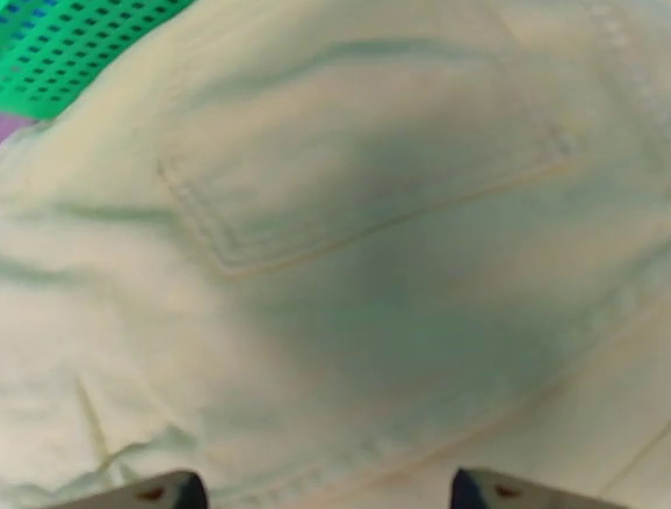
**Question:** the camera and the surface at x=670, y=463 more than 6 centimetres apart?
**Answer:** yes

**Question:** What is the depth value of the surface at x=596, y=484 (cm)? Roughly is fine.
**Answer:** The surface at x=596, y=484 sits 11 centimetres from the camera.

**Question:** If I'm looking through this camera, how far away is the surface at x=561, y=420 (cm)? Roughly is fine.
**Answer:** From where the picture was taken, the surface at x=561, y=420 is about 12 centimetres away.

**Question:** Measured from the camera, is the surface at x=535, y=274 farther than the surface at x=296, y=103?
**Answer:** no

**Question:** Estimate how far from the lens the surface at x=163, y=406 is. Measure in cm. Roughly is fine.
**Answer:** The surface at x=163, y=406 has a depth from the camera of 17 centimetres.

